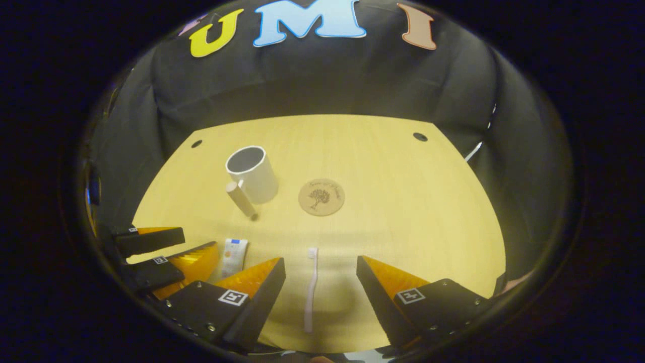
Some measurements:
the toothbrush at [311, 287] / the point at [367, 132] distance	51 cm
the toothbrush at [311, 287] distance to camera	21 cm
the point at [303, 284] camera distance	21 cm
